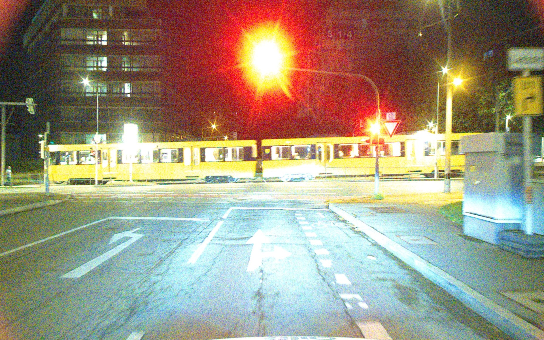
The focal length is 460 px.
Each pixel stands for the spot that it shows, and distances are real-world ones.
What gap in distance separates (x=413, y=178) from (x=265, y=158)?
12.1 meters

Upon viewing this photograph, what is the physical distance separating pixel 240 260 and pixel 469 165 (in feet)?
16.5

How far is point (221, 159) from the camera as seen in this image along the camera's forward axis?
38387 mm

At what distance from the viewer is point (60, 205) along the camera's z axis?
55.3 feet

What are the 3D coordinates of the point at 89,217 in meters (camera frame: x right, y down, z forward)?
(-5.12, 1.30, 12.51)

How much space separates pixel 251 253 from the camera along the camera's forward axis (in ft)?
25.2

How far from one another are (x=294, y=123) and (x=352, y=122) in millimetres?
10720

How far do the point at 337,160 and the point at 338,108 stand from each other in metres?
29.5

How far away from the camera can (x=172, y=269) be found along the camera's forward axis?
21.3 ft

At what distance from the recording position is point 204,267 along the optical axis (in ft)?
22.0

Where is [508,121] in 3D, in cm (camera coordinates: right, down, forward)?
(2815, -525, 5547)

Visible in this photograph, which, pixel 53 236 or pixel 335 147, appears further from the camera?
pixel 335 147

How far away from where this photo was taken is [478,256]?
694cm

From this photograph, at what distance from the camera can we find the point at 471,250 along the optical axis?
7.37m

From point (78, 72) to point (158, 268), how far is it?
72416 mm

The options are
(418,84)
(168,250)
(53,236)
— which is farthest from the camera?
(418,84)

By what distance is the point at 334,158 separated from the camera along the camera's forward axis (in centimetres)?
3763

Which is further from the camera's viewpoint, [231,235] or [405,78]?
[405,78]

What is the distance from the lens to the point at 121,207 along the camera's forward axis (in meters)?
15.5

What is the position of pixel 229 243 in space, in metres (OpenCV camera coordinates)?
(-0.90, 1.38, 8.69)

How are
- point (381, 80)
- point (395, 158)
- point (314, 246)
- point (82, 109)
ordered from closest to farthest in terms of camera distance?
1. point (314, 246)
2. point (395, 158)
3. point (381, 80)
4. point (82, 109)

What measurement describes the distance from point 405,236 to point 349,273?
2.88m

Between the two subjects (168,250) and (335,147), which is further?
(335,147)
